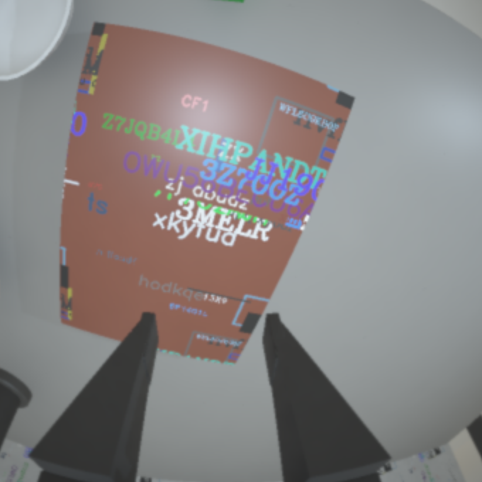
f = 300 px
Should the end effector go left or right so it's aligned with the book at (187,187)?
Left for the book at (187,187).
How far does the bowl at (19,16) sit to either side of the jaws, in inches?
Around 5.8 inches left.
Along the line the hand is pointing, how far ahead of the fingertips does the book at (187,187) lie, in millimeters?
Approx. 77 millimeters.
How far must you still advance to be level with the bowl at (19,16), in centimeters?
Estimated 10.0 centimeters.
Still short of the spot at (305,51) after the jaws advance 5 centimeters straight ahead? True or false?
true
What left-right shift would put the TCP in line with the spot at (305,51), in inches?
2.6 inches right or so.
